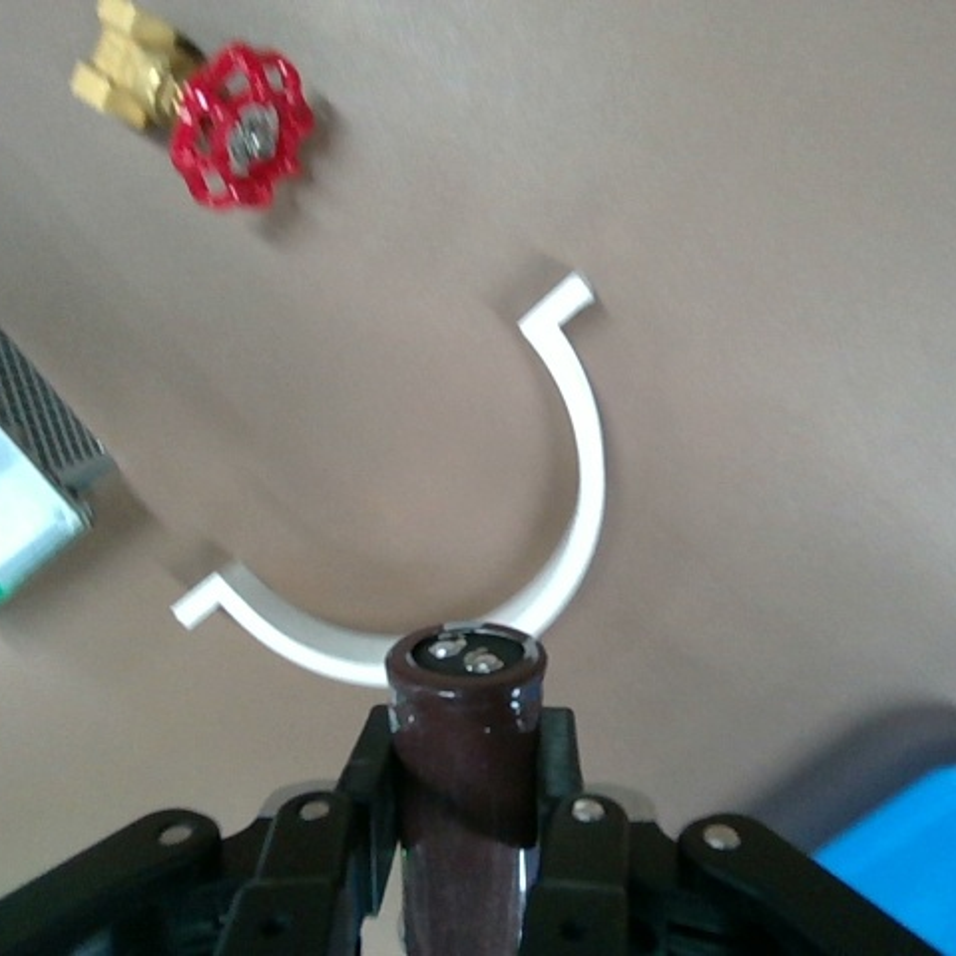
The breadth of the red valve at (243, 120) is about 4.0 cm.
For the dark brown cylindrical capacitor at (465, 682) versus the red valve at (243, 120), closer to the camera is the dark brown cylindrical capacitor.
